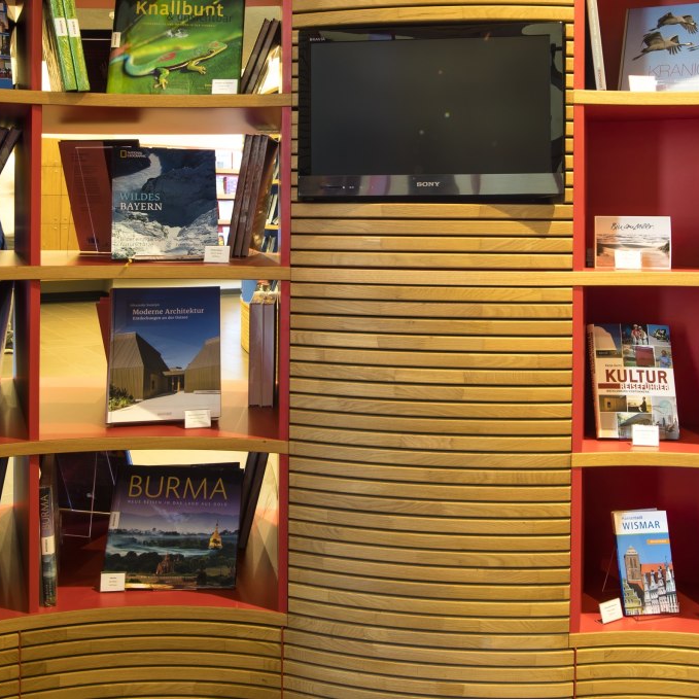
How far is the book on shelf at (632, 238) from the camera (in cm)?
315.8
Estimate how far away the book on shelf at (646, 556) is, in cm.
323.6
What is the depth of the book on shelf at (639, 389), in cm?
323.4
